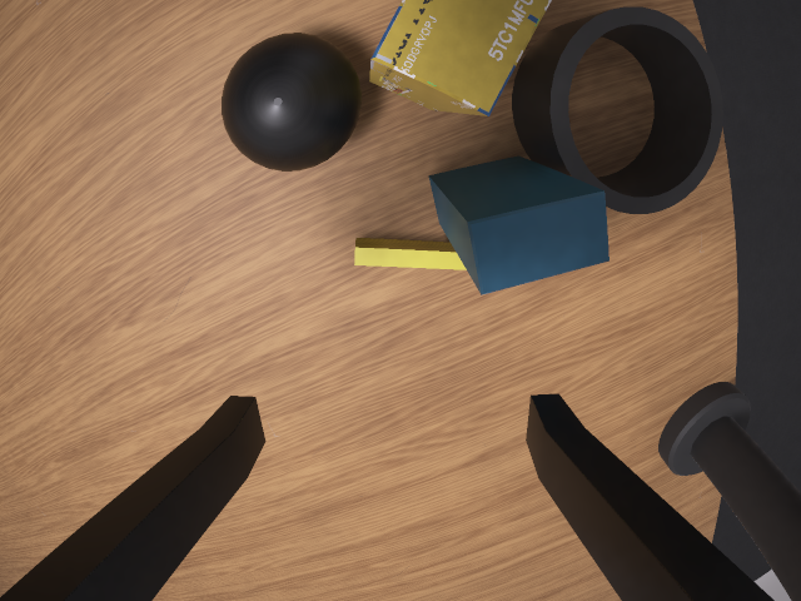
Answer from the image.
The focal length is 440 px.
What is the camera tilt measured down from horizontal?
65 deg

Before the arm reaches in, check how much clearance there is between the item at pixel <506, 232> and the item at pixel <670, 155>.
0.004 m

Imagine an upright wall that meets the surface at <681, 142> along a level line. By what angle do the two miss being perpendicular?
90 deg

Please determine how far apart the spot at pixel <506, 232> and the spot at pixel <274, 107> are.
0.088 m

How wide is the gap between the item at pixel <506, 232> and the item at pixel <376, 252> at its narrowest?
0.010 m

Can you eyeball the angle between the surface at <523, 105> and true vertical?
0 deg

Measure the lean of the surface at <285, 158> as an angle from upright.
40 deg

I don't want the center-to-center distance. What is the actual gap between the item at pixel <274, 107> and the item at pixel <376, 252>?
0.044 m

